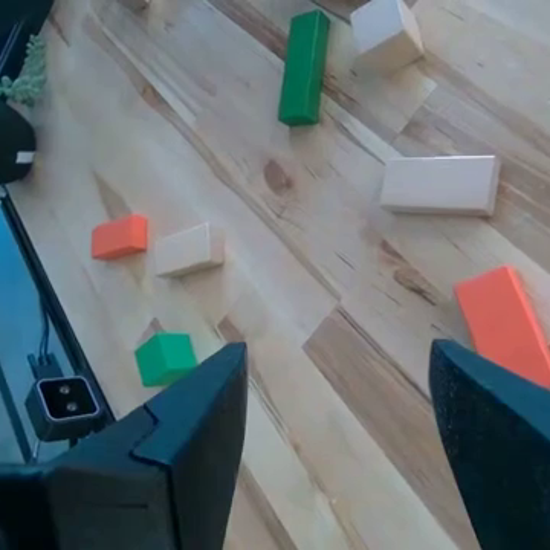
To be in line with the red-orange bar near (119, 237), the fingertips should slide 17 centimetres left.
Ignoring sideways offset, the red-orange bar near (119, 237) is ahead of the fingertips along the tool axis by 32 centimetres.
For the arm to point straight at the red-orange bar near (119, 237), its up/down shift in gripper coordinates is 6 centimetres down.
